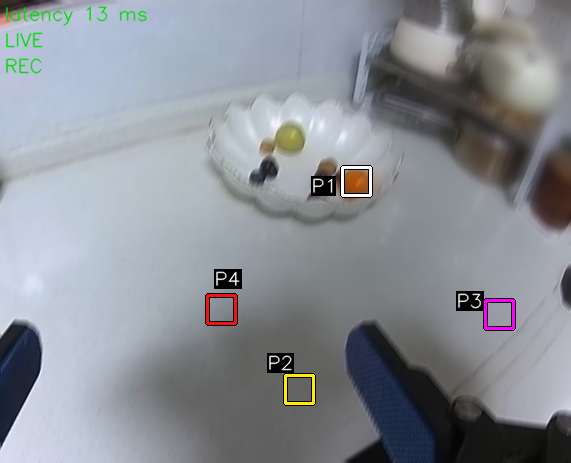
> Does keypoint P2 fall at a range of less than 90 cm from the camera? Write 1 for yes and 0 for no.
1
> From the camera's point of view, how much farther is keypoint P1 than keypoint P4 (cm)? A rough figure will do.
13 cm.
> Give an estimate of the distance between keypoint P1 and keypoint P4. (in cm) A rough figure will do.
26 cm.
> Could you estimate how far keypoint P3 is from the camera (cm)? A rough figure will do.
45 cm.
